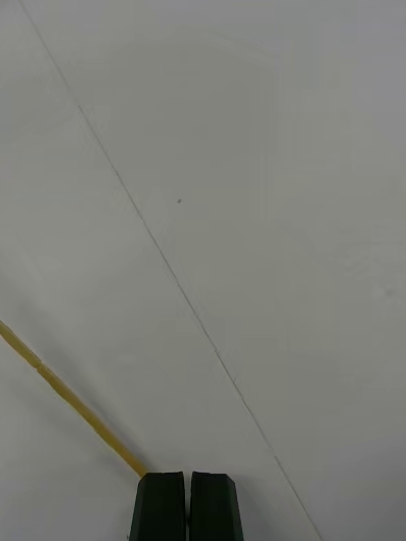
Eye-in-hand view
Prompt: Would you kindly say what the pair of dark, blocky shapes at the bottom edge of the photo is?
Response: They are the two fingers of the gripper.

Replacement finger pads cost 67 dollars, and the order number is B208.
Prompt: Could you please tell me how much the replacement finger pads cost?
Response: The replacement finger pads cost 67 dollars.

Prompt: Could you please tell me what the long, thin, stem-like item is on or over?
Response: A pale, smooth surface

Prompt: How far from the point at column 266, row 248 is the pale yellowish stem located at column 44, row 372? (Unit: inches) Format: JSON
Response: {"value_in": 3.1}

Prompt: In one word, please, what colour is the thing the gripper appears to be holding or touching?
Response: Yellow

